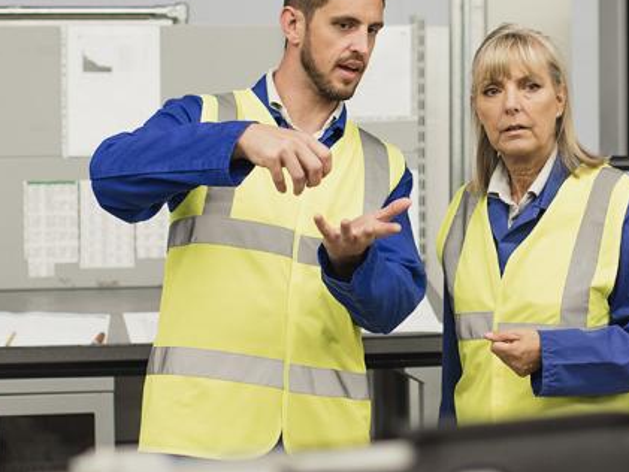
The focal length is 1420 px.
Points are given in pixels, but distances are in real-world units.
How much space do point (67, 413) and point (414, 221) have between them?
0.94 metres

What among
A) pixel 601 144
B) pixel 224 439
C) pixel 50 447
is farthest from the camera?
pixel 601 144

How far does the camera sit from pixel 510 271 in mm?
2158

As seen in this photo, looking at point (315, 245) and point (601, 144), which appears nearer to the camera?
point (315, 245)

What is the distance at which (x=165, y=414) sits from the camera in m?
2.15

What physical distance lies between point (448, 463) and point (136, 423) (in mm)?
2752

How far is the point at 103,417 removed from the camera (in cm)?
285

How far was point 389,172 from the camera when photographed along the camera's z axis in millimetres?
2282

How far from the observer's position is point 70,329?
2.98 metres

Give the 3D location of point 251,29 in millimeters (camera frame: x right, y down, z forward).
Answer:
(-148, -493, 3411)

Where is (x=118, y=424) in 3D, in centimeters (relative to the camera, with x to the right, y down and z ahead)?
(-41, 40, 308)

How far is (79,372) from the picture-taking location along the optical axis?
282 cm

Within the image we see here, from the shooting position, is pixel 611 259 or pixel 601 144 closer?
pixel 611 259

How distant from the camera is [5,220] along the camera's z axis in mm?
3495

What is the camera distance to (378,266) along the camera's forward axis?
2035 millimetres

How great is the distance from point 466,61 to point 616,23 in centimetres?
47

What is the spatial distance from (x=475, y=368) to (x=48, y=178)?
161cm

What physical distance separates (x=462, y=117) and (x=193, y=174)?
1.49 m

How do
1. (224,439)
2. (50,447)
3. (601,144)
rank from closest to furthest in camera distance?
(224,439)
(50,447)
(601,144)

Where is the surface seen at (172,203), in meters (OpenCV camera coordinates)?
(-0.22, -0.05, 2.24)

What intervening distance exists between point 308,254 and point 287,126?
225mm

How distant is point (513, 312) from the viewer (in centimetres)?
214

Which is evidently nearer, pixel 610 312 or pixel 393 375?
pixel 610 312
